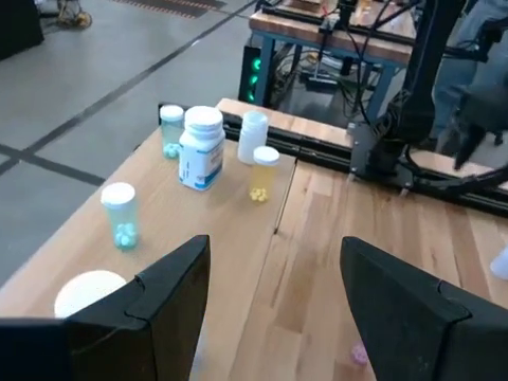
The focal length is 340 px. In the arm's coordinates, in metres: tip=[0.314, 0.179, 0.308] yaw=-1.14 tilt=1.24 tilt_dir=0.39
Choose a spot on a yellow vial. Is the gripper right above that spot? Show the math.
Yellow vial: at (266, 155)
Where the gripper would land: below the picture
Gap right in the picture ≈ 0.017 m
Gap up in the picture ≈ 0.232 m
Picture right, in the arm's axes = (cos(yaw), sin(yaw)) = (cos(-1.14), sin(-1.14)) = (0.418, -0.909)
Picture up, in the arm's axes = (-sin(yaw), cos(yaw)) = (0.909, 0.418)
Move = gap right * picture right + gap up * picture up = 0.017 * (0.418, -0.909) + 0.232 * (0.909, 0.418) = (0.218, 0.082) m
Goal = tip + move = (0.314, 0.179) + (0.218, 0.082) = (0.532, 0.261) m
Distance to move = sqrt(0.218^2 + 0.082^2) = 0.233 m
Lined up (within 0.02 m)? 0.233 >= 0.02, so no
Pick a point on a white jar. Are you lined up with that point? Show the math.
White jar: at (202, 138)
Where the gripper would land: below the picture
Gap right in the picture ≈ -0.050 m
Gap up in the picture ≈ 0.241 m
Picture right, in the arm's axes = (cos(yaw), sin(yaw)) = (cos(-1.14), sin(-1.14)) = (0.418, -0.909)
Picture up, in the arm's axes = (-sin(yaw), cos(yaw)) = (0.909, 0.418)
Move = gap right * picture right + gap up * picture up = -0.050 * (0.418, -0.909) + 0.241 * (0.909, 0.418) = (0.198, 0.146) m
Goal = tip + move = (0.314, 0.179) + (0.198, 0.146) = (0.512, 0.325) m
Distance to move = sqrt(0.198^2 + 0.146^2) = 0.246 m
Lined up (within 0.02 m)? 0.246 >= 0.02, so no
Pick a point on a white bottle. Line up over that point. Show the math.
White bottle: at (254, 120)
Where the gripper would land: below the picture
Gap right in the picture ≈ 0.006 m
Gap up in the picture ≈ 0.308 m
Picture right, in the arm's axes = (cos(yaw), sin(yaw)) = (cos(-1.14), sin(-1.14)) = (0.418, -0.909)
Picture up, in the arm's axes = (-sin(yaw), cos(yaw)) = (0.909, 0.418)
Move = gap right * picture right + gap up * picture up = 0.006 * (0.418, -0.909) + 0.308 * (0.909, 0.418) = (0.282, 0.123) m
Goal = tip + move = (0.314, 0.179) + (0.282, 0.123) = (0.596, 0.302) m
Distance to move = sqrt(0.282^2 + 0.123^2) = 0.308 m
Lined up before the move (within 0.02 m)? 0.308 >= 0.02, so no
